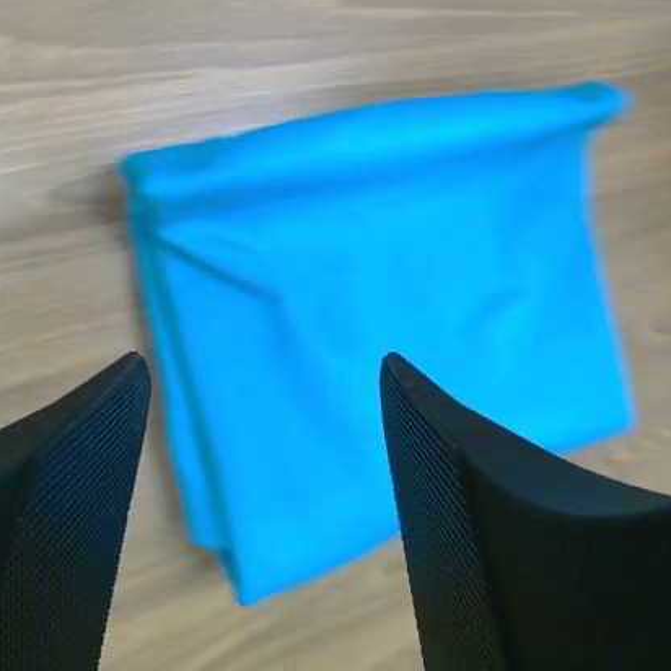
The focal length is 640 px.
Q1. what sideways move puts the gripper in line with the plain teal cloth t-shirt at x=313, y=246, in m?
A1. right 0.018

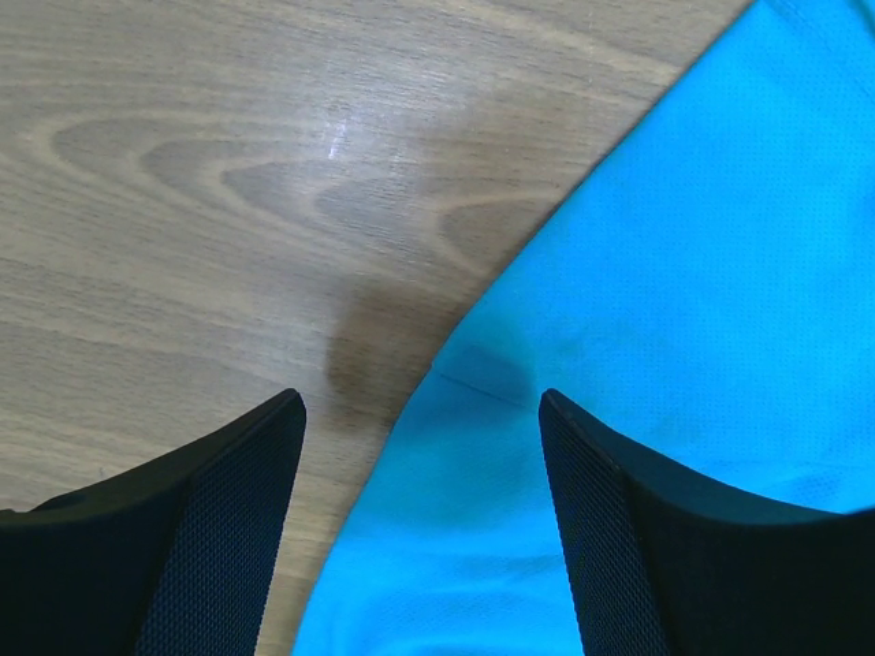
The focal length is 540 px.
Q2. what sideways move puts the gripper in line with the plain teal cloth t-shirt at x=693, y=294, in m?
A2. right 0.078

